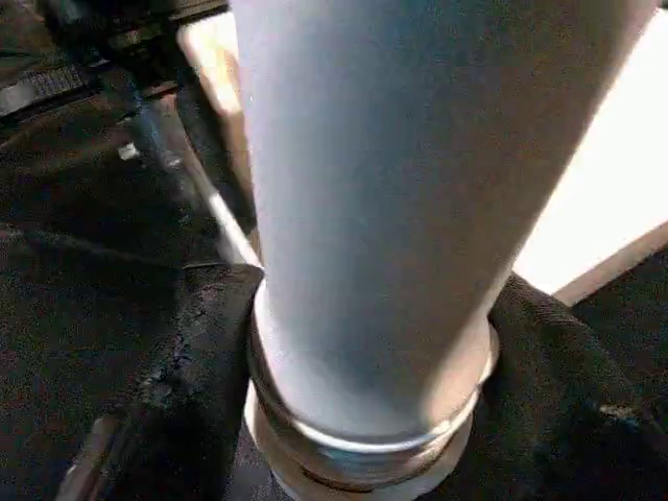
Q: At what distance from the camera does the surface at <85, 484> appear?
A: I'd estimate 52 millimeters.
